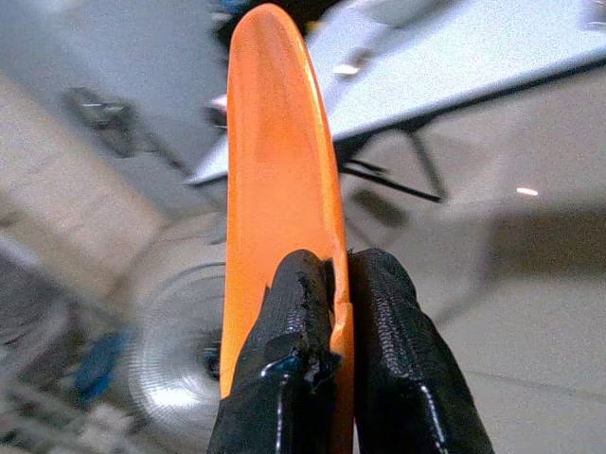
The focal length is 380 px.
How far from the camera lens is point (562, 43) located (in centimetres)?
28.5

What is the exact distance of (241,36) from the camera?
6.50 inches

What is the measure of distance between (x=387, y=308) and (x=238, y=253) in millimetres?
166

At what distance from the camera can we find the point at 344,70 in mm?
515

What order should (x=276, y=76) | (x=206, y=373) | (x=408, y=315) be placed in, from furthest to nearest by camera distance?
(x=206, y=373) > (x=276, y=76) > (x=408, y=315)

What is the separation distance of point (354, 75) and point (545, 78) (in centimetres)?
26.9

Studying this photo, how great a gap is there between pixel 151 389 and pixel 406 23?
87.9 centimetres

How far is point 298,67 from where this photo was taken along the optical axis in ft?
0.325

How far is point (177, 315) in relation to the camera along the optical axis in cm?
90.5

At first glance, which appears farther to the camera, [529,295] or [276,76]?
[529,295]

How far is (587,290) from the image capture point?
0.815 metres

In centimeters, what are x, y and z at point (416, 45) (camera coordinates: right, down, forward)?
(13.0, -21.1, 45.2)

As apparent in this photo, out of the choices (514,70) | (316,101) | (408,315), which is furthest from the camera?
(514,70)

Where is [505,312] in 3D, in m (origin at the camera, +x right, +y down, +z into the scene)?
(0.453, 0.201, 0.872)

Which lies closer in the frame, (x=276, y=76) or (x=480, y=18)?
(x=276, y=76)

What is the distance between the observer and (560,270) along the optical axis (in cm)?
86.1

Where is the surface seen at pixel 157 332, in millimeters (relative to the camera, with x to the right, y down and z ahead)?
(-344, 252, 892)

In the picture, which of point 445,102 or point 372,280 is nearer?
point 372,280

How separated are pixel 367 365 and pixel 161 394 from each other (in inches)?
36.63

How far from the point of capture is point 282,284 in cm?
7.4

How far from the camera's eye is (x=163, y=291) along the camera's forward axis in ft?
2.917

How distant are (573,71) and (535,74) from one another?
0.024 metres
